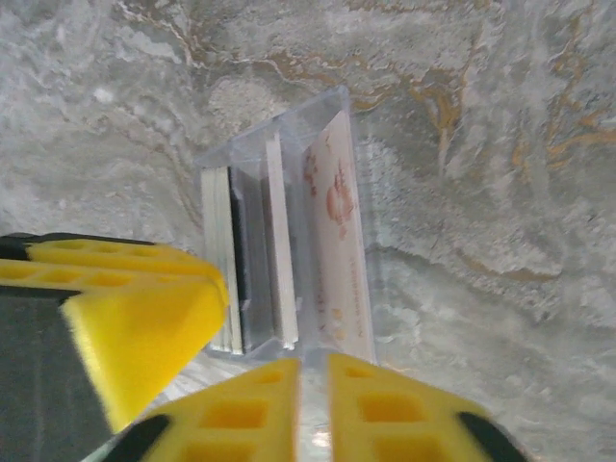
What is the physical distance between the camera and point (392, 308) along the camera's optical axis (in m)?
0.18

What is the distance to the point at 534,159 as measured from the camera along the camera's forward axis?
0.15 meters

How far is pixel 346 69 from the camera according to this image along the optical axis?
0.20 meters

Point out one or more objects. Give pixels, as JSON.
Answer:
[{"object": "clear box", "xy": [289, 145]}]

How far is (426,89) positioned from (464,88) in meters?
0.02

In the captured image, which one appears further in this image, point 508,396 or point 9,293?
point 508,396

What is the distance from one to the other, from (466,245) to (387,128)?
0.07m

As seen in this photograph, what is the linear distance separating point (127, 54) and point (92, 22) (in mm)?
72

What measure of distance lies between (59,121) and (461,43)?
1.229ft

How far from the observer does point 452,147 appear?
17.2 centimetres

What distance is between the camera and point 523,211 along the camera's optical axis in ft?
0.51

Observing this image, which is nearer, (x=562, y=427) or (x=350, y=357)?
(x=350, y=357)

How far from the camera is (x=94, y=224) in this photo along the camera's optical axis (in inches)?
12.95

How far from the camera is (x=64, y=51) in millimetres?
368

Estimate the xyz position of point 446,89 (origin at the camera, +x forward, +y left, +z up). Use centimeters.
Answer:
(17.5, -6.4, 6.7)

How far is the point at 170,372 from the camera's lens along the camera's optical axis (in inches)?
3.85

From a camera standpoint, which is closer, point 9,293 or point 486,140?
point 9,293

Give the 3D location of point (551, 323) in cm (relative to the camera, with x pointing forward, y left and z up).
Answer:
(15.0, -9.8, -3.7)
